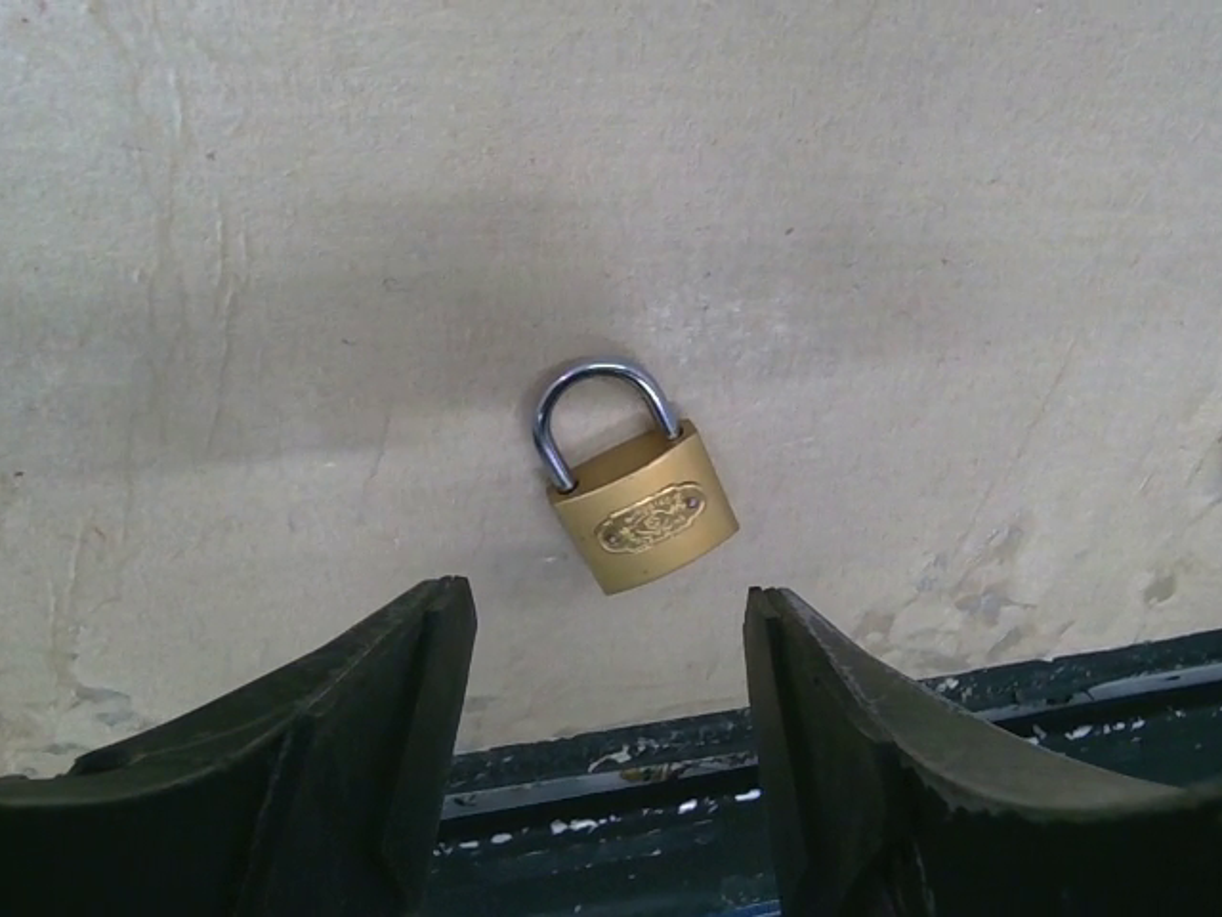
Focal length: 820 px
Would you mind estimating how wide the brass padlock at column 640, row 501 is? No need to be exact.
36 mm, roughly.
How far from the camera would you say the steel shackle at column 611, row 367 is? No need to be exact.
It's 177 mm away.
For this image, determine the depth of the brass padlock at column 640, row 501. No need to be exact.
It's about 186 mm away.
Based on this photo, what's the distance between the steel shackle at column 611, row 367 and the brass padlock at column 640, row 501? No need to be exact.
Estimated: 31 mm.
